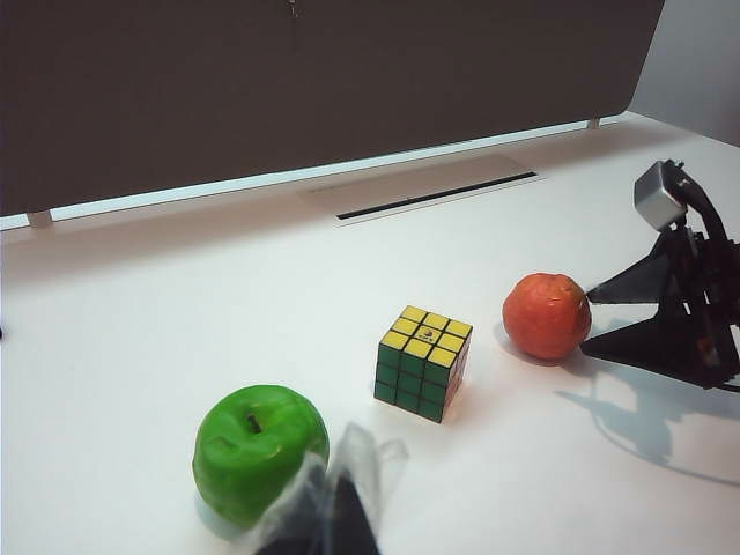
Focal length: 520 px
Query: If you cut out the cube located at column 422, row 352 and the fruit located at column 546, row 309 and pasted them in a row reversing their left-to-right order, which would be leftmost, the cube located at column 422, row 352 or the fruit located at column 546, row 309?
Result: The fruit
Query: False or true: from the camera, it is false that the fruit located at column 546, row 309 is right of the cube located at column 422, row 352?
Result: False
